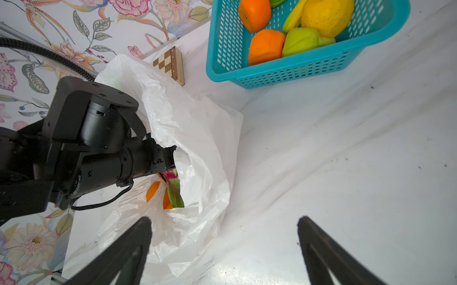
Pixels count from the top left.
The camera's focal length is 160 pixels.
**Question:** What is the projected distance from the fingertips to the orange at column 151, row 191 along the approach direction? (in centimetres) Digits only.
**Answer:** 19.4

